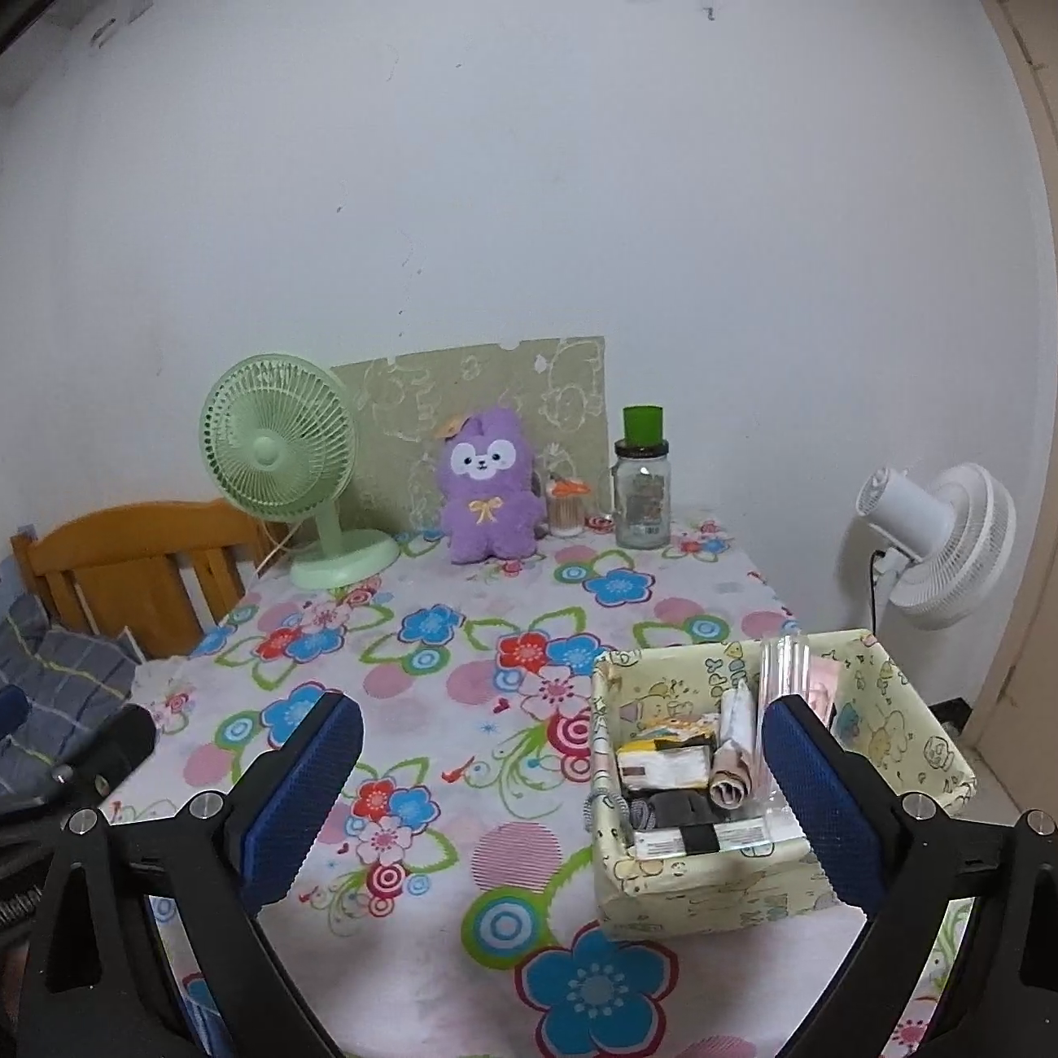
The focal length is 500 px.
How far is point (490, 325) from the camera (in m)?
0.684
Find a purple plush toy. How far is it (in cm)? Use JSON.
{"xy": [485, 472], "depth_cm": 67.0}
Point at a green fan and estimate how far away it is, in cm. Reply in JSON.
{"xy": [277, 431], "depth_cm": 50.6}
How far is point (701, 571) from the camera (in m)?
0.613
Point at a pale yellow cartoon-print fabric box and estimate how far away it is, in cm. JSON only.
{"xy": [716, 890], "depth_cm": 17.5}
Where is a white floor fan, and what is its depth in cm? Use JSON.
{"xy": [951, 534], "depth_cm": 61.0}
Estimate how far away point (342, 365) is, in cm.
69.5
